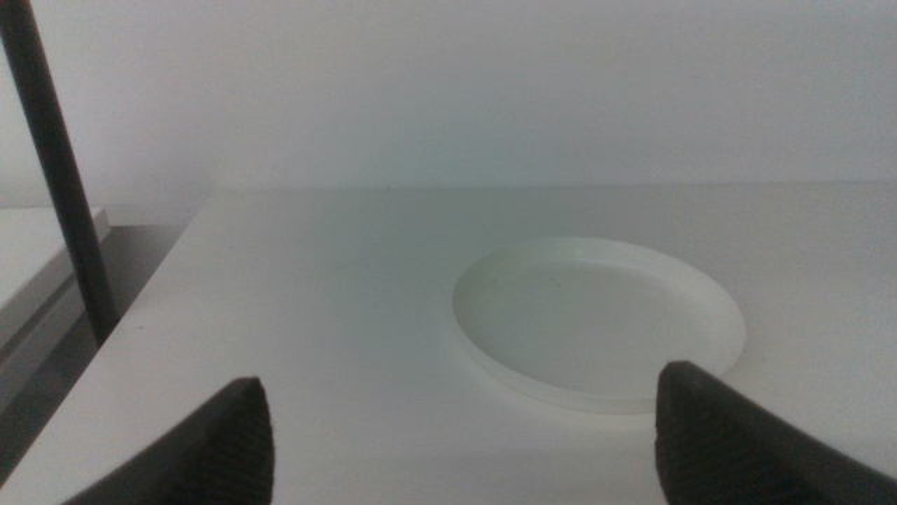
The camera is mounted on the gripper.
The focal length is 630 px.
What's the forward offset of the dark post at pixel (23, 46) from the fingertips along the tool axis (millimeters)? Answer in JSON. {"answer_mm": 277}
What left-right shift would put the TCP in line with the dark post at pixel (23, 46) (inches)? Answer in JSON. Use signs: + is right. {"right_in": -9.5}
